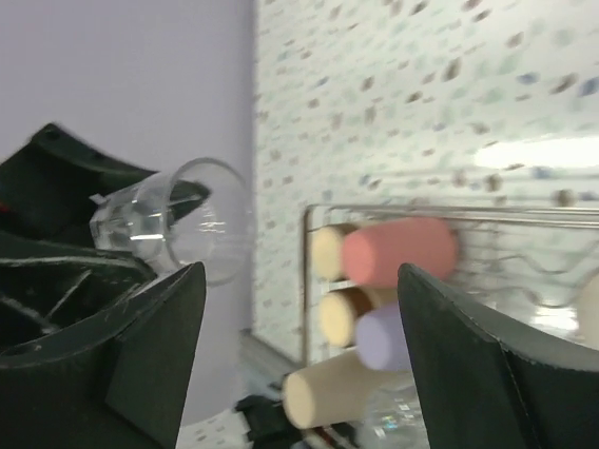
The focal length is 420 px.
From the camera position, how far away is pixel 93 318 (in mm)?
95

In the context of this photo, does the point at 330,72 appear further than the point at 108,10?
No

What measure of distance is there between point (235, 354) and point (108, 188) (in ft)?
2.472

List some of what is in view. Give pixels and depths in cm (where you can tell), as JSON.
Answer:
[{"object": "clear cup", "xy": [186, 222]}, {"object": "dish rack", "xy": [381, 212], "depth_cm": 55.9}]

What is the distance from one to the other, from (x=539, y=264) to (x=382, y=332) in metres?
0.165

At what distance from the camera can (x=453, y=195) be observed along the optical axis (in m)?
0.468

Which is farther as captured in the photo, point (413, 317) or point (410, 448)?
point (410, 448)

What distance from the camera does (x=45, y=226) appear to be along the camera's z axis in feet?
0.840

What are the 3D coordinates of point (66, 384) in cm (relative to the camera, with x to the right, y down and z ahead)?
(-3.6, 2.4, 6.3)

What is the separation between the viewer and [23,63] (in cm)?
67.1

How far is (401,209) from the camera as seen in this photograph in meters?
0.534

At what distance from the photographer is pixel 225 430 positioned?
0.589m

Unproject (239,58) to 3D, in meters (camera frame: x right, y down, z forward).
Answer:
(-0.125, -0.350, 0.871)

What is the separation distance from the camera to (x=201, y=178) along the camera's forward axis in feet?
0.721

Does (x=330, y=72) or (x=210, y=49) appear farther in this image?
(x=210, y=49)

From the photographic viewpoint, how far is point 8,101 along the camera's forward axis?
0.666 m

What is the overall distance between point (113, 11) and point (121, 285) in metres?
0.708

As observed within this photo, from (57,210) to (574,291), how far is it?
0.417 m
